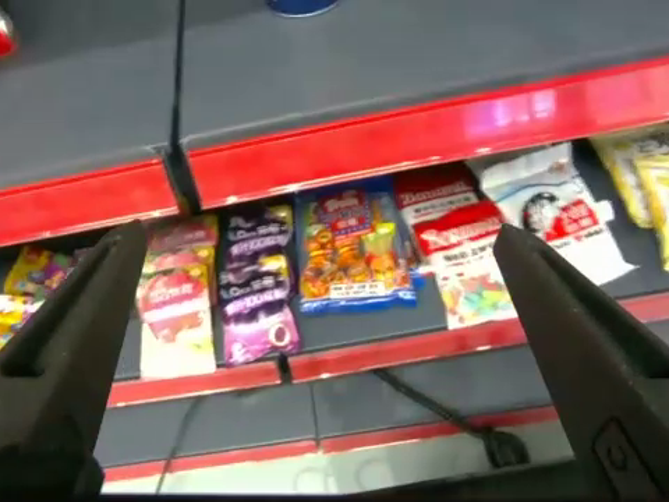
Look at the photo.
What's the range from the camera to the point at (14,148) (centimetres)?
31.2
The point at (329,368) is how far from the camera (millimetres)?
660
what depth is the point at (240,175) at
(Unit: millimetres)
302
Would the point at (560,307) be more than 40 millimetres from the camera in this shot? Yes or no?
Yes.
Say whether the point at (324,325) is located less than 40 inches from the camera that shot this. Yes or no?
Yes.
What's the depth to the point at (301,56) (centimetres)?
33.2
